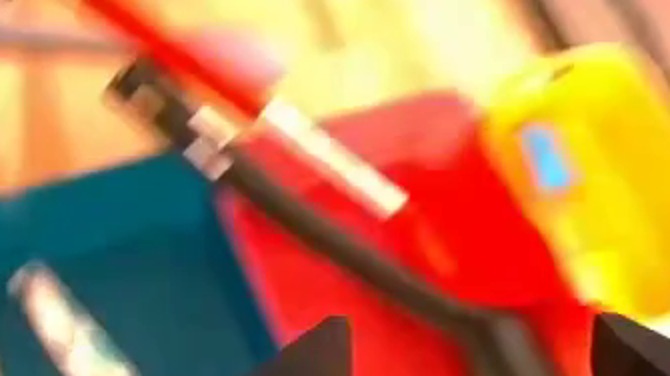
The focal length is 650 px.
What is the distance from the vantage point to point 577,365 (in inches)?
15.23

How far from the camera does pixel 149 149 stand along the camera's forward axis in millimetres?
470

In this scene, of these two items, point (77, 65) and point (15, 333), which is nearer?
point (15, 333)

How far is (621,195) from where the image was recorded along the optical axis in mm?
494

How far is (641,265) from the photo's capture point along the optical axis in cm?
46.4

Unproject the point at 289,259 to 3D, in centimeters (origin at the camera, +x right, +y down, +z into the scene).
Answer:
(-2.9, 4.8, 44.1)

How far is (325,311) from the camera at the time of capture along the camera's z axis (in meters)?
0.426

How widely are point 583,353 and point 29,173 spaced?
0.372m

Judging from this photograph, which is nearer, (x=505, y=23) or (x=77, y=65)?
(x=77, y=65)

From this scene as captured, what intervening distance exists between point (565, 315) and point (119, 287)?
0.902ft

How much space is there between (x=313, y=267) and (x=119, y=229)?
12.3 cm

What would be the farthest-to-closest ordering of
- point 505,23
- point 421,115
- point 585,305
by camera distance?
point 505,23, point 421,115, point 585,305

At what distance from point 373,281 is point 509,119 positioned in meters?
0.180

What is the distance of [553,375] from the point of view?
374 millimetres

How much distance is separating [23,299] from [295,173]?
0.175 meters

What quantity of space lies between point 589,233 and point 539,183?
5.5 centimetres

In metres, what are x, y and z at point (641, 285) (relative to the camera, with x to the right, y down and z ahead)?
(0.226, 0.071, 0.454)

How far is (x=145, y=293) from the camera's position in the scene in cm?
41.6

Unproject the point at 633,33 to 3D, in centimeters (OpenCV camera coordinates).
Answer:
(92.0, -48.0, 194.7)

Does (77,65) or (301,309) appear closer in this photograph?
(301,309)

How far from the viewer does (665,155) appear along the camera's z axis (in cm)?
46.1

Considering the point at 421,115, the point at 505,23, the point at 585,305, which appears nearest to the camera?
the point at 585,305

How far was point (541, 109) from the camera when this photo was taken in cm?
49.8
